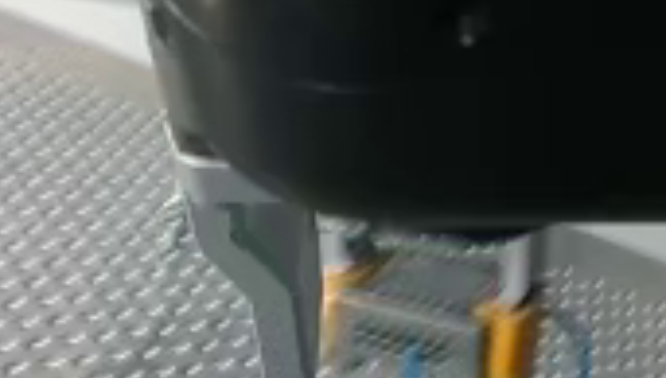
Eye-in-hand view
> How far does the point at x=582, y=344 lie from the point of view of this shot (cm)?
around 62.8 centimeters
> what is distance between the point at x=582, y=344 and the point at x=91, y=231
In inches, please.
around 10.3 inches
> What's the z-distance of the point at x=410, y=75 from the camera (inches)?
around 3.4 inches
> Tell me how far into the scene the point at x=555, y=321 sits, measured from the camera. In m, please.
around 0.642 meters
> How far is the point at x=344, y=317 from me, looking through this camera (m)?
around 0.328 meters
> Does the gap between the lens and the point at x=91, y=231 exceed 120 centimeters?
no
